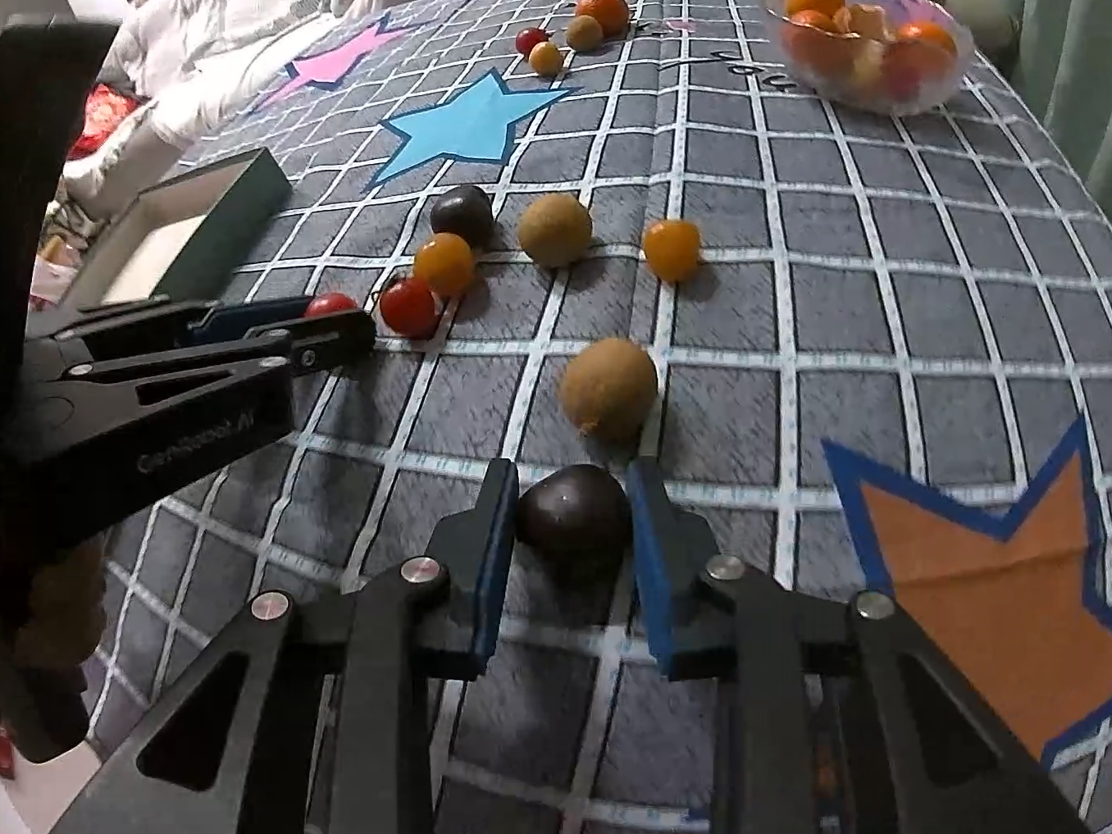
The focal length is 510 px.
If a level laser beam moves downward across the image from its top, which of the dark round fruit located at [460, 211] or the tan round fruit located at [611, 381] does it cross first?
the dark round fruit
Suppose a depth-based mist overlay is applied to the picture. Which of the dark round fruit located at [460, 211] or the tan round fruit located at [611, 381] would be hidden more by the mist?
the dark round fruit
